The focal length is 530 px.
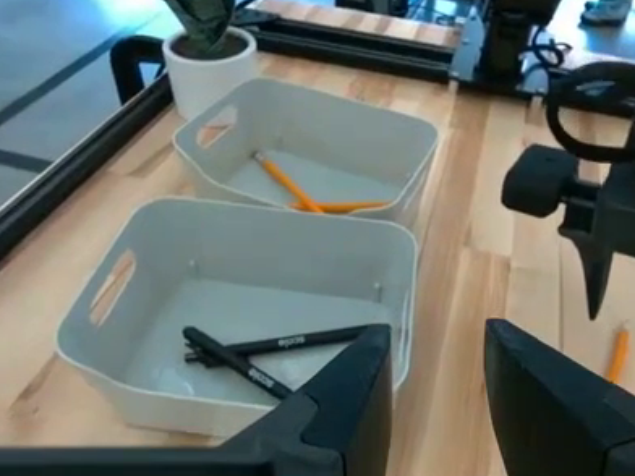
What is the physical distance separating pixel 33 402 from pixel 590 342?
395 mm

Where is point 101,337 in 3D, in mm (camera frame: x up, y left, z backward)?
(-62, 132, -342)

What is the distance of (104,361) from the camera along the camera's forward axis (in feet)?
1.124

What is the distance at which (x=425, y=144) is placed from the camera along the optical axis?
47.5cm

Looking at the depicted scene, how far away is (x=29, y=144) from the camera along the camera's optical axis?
6.602ft

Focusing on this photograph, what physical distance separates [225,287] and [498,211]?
264mm

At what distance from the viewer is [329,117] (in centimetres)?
50.9

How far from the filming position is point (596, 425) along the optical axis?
59 mm

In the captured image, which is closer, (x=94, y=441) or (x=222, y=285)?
(x=94, y=441)

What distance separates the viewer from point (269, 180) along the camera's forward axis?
525 mm

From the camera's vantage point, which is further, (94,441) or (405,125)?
(405,125)

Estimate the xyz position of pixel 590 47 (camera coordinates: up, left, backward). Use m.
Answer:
(1.001, -1.429, -2.602)

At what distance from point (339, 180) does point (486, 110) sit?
234 mm

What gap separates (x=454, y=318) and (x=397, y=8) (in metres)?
2.169

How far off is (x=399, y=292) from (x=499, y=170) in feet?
0.777

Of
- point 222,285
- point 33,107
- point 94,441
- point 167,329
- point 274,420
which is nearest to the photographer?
point 274,420

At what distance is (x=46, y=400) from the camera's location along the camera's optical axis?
0.362 metres

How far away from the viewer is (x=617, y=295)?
0.414 meters

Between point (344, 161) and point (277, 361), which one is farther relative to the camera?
point (344, 161)

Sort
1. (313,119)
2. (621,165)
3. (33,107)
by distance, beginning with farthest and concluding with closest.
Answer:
1. (33,107)
2. (313,119)
3. (621,165)

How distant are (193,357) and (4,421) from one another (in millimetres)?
118

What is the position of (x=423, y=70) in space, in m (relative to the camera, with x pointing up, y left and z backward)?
(0.217, -0.139, -0.674)

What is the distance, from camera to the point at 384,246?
0.373 meters
